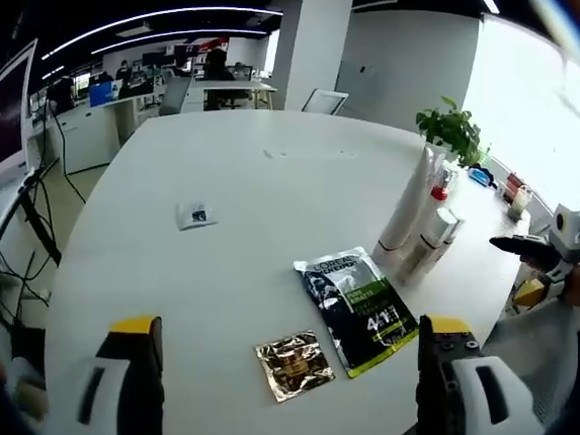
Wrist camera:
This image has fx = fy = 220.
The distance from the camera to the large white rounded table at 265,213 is 35 centimetres.
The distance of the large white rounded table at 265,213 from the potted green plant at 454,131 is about 94 centimetres.
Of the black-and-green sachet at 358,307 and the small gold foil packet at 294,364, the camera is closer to the small gold foil packet.
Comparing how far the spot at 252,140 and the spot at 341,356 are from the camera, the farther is the spot at 252,140.
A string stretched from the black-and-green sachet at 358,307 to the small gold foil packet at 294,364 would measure 10 centimetres.
